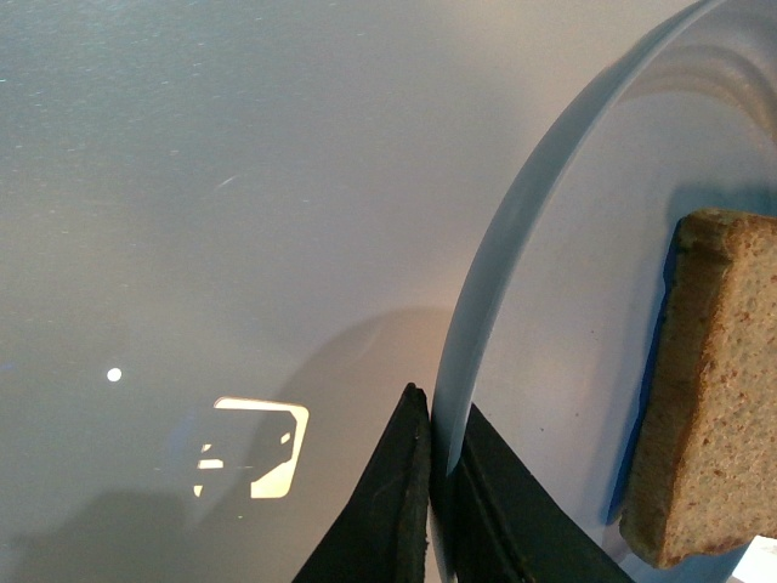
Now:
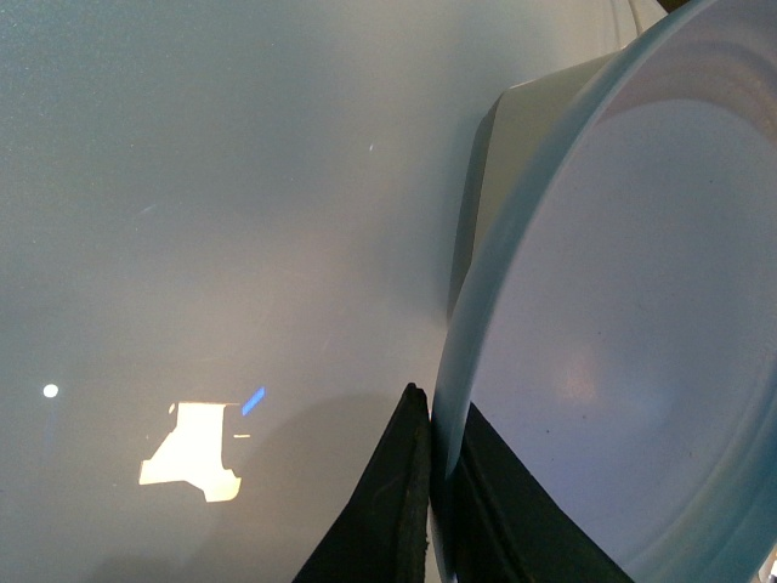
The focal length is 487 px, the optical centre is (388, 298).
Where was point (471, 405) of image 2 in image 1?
on the gripper
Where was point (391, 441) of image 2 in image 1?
on the gripper
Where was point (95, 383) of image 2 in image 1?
hidden
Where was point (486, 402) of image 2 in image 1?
moved
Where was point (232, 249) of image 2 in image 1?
hidden
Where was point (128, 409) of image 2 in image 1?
hidden
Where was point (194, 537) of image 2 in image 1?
out of view
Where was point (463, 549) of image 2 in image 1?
on the gripper
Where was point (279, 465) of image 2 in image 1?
hidden
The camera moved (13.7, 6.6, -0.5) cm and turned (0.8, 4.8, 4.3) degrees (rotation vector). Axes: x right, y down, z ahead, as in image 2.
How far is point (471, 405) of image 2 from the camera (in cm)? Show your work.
Match in image 1: it moves with the camera, so can't triangulate
Estimated depth ~ 8.9 cm
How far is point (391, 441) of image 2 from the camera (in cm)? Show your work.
Match in image 1: it moves with the camera, so can't triangulate
Estimated depth ~ 8.1 cm
